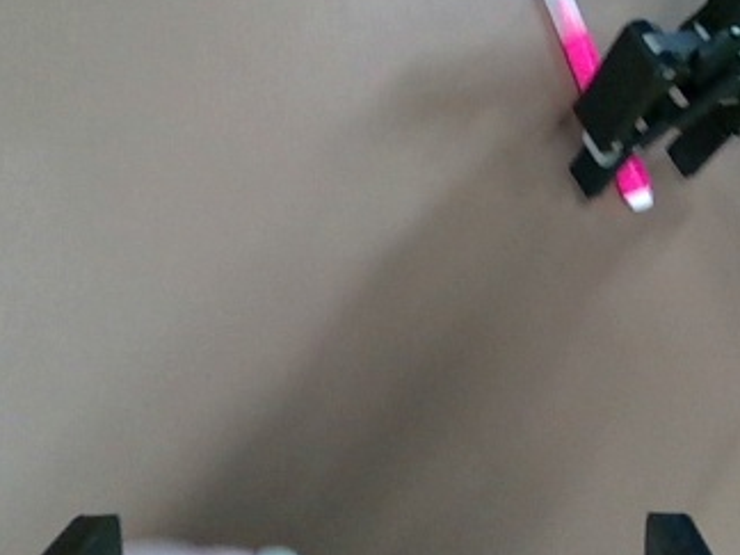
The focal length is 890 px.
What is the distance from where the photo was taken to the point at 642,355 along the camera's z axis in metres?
0.443

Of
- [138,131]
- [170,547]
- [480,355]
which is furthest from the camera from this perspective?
[480,355]

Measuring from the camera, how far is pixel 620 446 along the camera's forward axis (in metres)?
0.428

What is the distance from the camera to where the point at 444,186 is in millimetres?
417

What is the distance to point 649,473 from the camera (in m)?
0.431

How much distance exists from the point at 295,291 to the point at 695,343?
0.216 m

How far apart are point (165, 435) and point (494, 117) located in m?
0.214

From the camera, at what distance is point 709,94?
351 mm

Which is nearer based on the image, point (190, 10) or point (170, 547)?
point (170, 547)

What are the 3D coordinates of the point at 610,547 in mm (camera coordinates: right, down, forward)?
(113, 125, 416)

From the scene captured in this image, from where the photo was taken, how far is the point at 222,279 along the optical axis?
37.0cm

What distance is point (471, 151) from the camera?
426 millimetres

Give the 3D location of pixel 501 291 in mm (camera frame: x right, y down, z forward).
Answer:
(63, 6, 419)

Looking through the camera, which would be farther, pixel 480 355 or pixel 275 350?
pixel 480 355

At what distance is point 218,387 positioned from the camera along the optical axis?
363mm

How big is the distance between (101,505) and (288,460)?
0.072 metres

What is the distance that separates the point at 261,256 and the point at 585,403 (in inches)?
6.73

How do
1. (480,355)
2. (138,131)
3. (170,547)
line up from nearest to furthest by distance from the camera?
1. (170,547)
2. (138,131)
3. (480,355)

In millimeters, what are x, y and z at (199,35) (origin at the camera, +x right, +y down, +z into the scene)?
(-74, -106, 384)

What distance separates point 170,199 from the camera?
367 mm

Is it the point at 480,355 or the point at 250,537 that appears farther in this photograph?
the point at 480,355

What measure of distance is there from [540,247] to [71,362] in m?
0.218

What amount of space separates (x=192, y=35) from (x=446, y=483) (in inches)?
8.79
